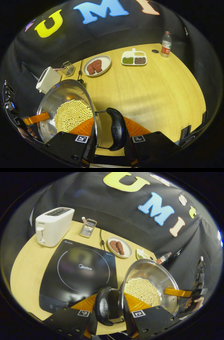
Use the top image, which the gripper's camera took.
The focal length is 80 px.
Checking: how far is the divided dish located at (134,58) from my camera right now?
43 cm
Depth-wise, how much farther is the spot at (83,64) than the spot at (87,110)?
40 cm
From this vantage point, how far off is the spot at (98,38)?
49 cm
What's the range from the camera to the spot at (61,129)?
16 cm
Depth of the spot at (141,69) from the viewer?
38 cm
